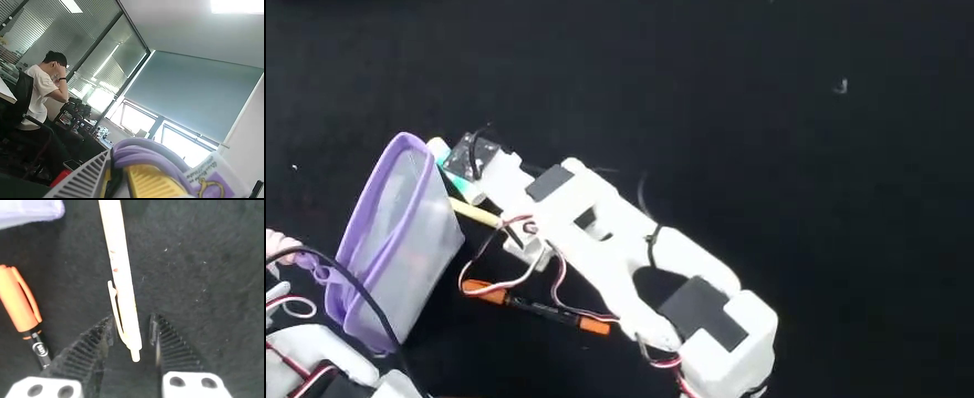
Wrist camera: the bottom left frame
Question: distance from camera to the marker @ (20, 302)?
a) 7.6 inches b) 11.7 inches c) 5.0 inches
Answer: c) 5.0 inches

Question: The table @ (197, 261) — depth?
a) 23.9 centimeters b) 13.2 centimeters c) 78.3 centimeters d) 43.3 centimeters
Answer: b) 13.2 centimeters

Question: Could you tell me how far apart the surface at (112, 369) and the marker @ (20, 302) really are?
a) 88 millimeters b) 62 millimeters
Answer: a) 88 millimeters

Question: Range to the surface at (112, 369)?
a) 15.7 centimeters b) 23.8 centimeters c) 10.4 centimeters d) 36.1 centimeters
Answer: a) 15.7 centimeters

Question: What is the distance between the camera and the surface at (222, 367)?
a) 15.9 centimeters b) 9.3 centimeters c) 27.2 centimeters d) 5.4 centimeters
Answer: a) 15.9 centimeters

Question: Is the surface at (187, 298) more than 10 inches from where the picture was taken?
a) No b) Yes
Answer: a) No

